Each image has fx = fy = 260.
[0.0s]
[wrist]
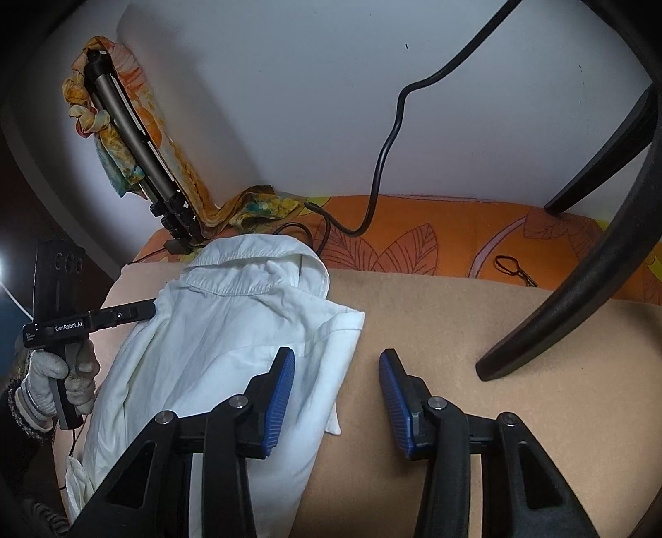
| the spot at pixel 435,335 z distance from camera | 129 millimetres |
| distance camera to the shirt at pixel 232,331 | 161 millimetres |
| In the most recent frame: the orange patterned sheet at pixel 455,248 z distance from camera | 159 millimetres |
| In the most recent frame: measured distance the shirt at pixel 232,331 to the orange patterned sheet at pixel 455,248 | 162 millimetres |
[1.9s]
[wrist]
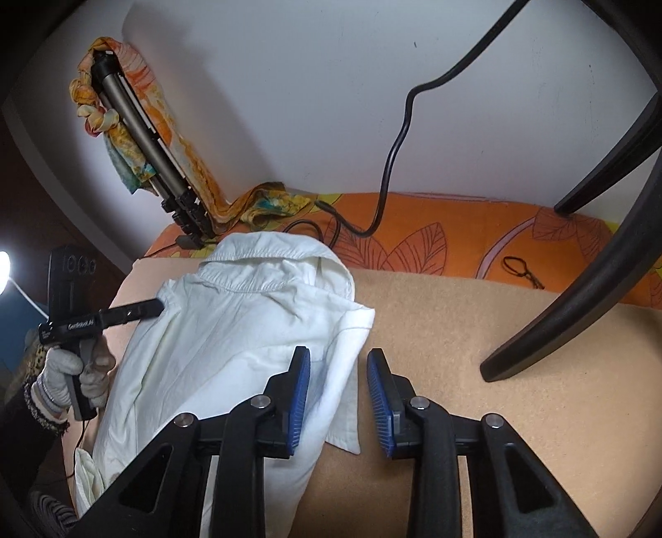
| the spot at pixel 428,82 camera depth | 124 millimetres |
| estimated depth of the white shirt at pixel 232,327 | 173 millimetres |
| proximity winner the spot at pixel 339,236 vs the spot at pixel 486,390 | the spot at pixel 486,390 |
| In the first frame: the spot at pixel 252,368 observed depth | 138 millimetres |
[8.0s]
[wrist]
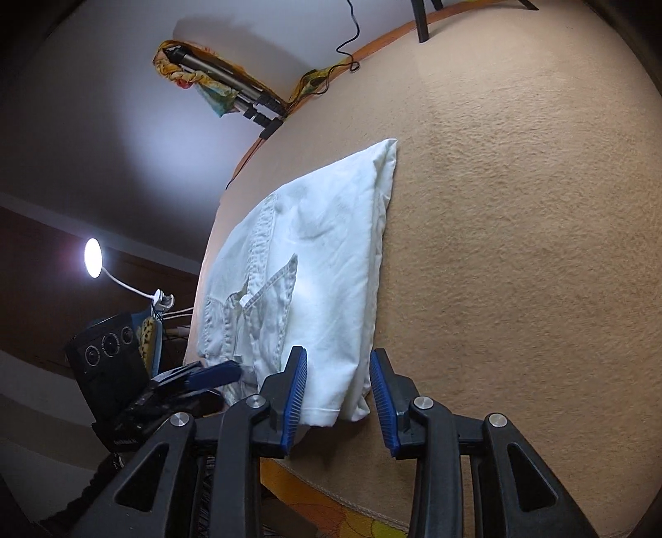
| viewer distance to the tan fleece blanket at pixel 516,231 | 102 millimetres |
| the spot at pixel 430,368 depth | 124 millimetres |
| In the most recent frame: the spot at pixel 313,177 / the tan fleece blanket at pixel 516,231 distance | 173 millimetres |
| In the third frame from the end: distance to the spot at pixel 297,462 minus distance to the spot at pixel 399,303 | -47 millimetres |
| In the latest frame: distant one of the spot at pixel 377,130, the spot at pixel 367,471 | the spot at pixel 377,130 |
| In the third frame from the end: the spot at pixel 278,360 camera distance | 108 millimetres |
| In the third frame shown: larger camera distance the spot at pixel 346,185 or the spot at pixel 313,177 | the spot at pixel 313,177 |
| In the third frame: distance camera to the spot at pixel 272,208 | 236 millimetres |
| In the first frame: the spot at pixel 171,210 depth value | 257 millimetres |
